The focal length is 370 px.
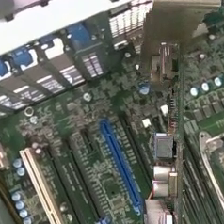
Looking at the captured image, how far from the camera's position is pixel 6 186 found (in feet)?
1.226

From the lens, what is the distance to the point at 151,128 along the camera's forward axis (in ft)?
1.211

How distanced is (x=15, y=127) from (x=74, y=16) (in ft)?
0.595

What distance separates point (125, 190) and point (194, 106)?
0.110 meters

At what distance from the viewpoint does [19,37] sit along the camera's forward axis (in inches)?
9.24

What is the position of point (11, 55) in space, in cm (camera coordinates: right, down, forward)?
(-6.9, -3.9, 27.2)

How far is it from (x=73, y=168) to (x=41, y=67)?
0.424 feet

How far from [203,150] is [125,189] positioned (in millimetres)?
88

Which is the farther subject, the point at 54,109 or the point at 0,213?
the point at 54,109

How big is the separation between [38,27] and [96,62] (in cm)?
9.4

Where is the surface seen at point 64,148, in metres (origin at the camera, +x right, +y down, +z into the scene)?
(-0.047, 0.037, 0.376)

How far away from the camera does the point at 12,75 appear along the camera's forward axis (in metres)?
0.277

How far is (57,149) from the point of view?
37.7 centimetres

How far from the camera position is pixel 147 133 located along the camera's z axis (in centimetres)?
37.2

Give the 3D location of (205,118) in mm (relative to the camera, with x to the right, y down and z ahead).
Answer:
(95, 7, 371)

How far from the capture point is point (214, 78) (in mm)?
374

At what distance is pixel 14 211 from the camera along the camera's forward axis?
0.371 m

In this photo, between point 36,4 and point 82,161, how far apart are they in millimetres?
173

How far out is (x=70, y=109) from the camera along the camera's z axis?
38.1cm
